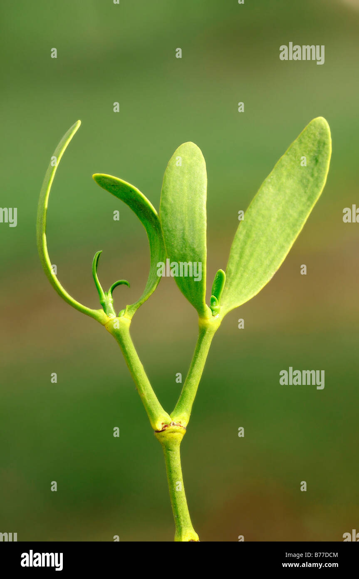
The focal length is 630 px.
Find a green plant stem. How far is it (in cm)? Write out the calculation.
Position in the image: (177, 482)
Endpoints: (169, 427), (185, 540)
Span in pixels = sqrt((185 - 169)^2 + (540 - 427)^2) = 114 px
Actual span: about 2.7 cm
Distance = focal length * actual span / span in pixels = 630 * 2.7 / 114 = 14.9 cm
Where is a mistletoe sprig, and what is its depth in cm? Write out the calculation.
Position in the image: (190, 247)
Endpoints: (176, 540), (320, 117)
Span in pixels = sqrt((320 - 176)^2 + (540 - 117)^2) = 447 px
Actual span: about 11.0 cm
Distance = focal length * actual span / span in pixels = 630 * 11.0 / 447 = 15.5 cm
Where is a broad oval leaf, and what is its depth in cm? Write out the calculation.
Position in the image: (276, 214)
Endpoints: (222, 315), (326, 122)
Span in pixels = sqrt((326 - 222)^2 + (315 - 122)^2) = 219 px
Actual span: about 5.6 cm
Distance = focal length * actual span / span in pixels = 630 * 5.6 / 219 = 16.1 cm
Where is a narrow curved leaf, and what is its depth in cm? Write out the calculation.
Position in the image: (43, 226)
Endpoints: (64, 134), (68, 303)
Span in pixels = sqrt((68 - 64)^2 + (303 - 134)^2) = 169 px
Actual span: about 4.0 cm
Distance = focal length * actual span / span in pixels = 630 * 4.0 / 169 = 14.9 cm
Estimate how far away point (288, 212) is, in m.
0.160
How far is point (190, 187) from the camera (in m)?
0.149
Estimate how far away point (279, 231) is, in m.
0.160
